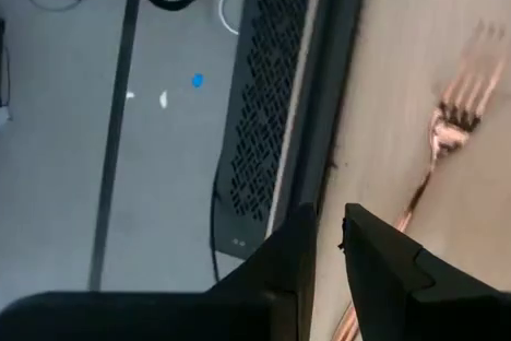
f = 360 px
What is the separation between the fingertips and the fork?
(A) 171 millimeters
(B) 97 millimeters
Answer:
B
